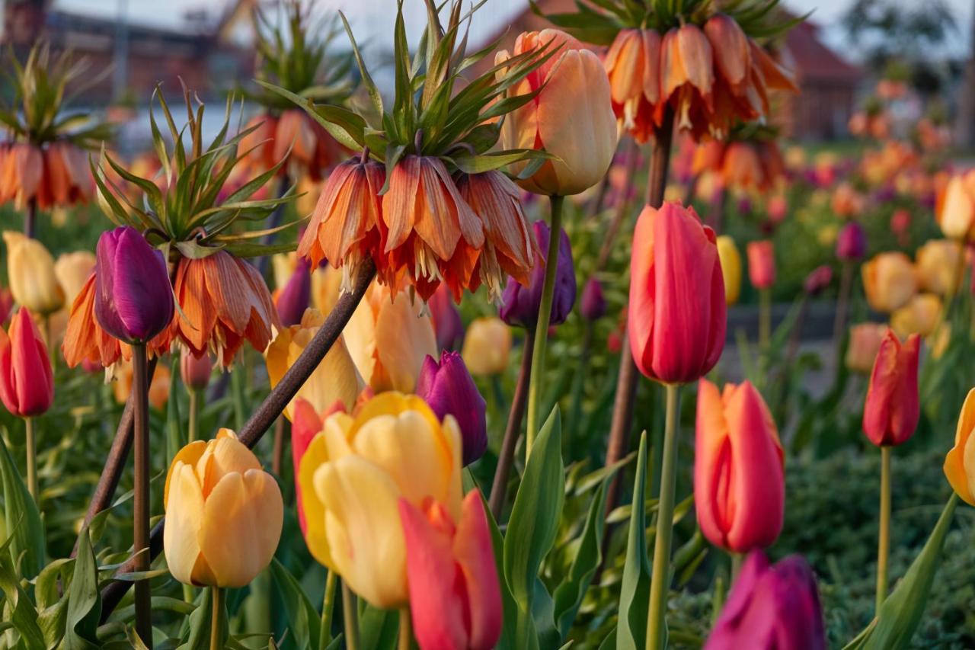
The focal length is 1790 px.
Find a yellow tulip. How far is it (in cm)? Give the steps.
Pixel: (375, 488)
Endpoints: (344, 580), (408, 396)
Apparent size = sqrt((408 - 344)**2 + (580 - 396)**2) = 195 px
True size ~ 8.9 cm
Depth = focal length * true size / apparent size = 1790 * 8.9 / 195 = 81.7 cm
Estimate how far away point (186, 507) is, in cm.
96.1
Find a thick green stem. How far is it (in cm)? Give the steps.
Pixel: (544, 325)
Endpoints: (526, 458), (560, 196)
Apparent size = sqrt((560 - 526)**2 + (458 - 196)**2) = 264 px
True size ~ 16.8 cm
Depth = focal length * true size / apparent size = 1790 * 16.8 / 264 = 113.9 cm
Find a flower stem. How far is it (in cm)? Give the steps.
Pixel: (140, 487)
Endpoints: (138, 344), (146, 645)
Apparent size = sqrt((146 - 138)**2 + (645 - 344)**2) = 301 px
True size ~ 16.9 cm
Depth = focal length * true size / apparent size = 1790 * 16.9 / 301 = 100.5 cm
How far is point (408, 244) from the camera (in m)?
1.010
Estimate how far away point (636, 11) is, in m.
1.451
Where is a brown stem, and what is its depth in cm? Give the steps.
Pixel: (268, 406)
Endpoints: (101, 619), (373, 266)
Apparent size = sqrt((373 - 101)**2 + (619 - 266)**2) = 446 px
True size ~ 25.3 cm
Depth = focal length * true size / apparent size = 1790 * 25.3 / 446 = 101.5 cm
